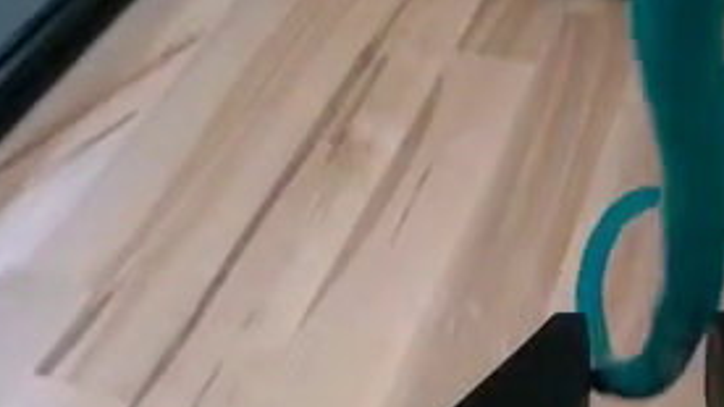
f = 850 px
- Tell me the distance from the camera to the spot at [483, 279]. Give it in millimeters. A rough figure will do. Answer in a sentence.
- Measured from the camera, the spot at [483, 279] is 326 mm away.
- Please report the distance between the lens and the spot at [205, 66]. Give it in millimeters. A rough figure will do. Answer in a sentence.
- Looking through the camera, the spot at [205, 66] is about 442 mm away.
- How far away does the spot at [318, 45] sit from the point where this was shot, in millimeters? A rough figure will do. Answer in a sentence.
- The camera is separated from the spot at [318, 45] by 436 mm.
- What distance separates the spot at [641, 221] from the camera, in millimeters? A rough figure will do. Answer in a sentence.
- In this image, the depth of the spot at [641, 221] is roughly 326 mm.
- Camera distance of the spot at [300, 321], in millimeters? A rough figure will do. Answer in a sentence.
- The picture puts the spot at [300, 321] at a depth of 333 mm.
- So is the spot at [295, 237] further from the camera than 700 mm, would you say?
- nope
